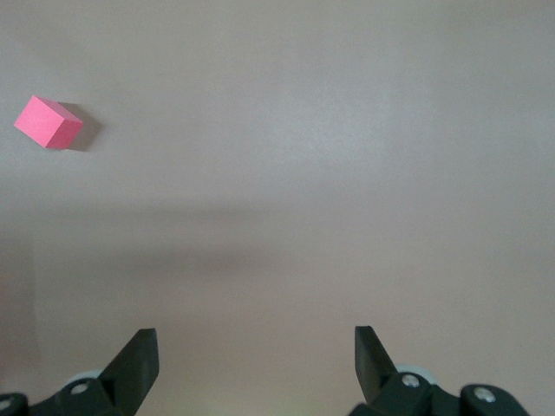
**What's the depth to the spot at 194,152?**
About 60.5 centimeters.

**How far does the spot at 252,126 lie from the point of view of this shot?**
About 59.9 centimeters.

**the depth at the spot at 277,140?**
About 60.4 centimeters.

**Range to the spot at 462,236?**
About 63.5 centimeters.

**what is distance of the spot at 308,217 to the camera**
About 62.6 centimeters.

**How much is the distance from the spot at 462,236 to the spot at 277,140?**
About 39.5 centimeters.

**The spot at 337,151 — depth?**
About 60.8 centimeters.

